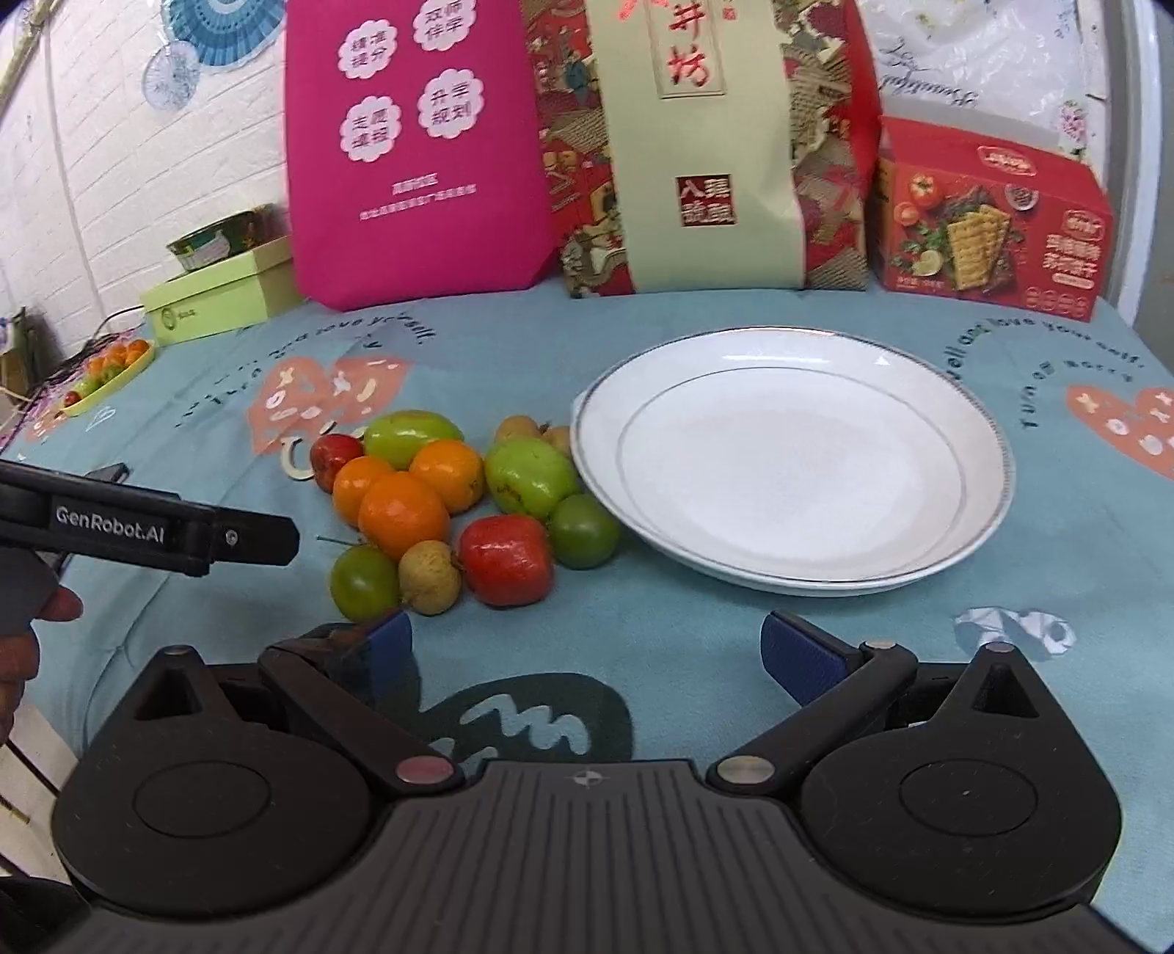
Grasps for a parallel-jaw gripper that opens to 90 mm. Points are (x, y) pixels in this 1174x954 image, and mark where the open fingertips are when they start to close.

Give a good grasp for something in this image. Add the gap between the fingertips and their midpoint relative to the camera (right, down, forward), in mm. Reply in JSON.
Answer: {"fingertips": [[858, 653], [866, 535]], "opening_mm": 55, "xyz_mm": [96, 39, 171]}

